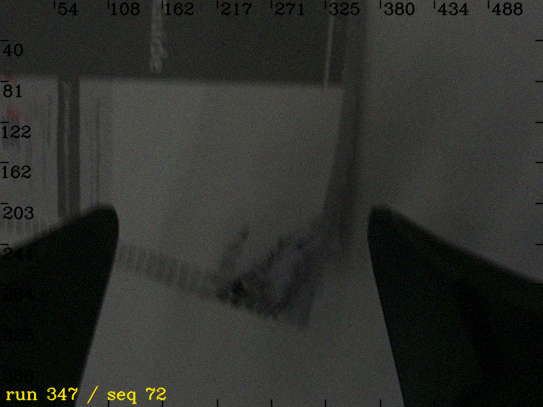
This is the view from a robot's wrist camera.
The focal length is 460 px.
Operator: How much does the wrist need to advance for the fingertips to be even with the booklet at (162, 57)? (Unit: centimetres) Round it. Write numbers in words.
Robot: Eleven centimetres.
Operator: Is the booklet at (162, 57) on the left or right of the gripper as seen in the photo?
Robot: Left.
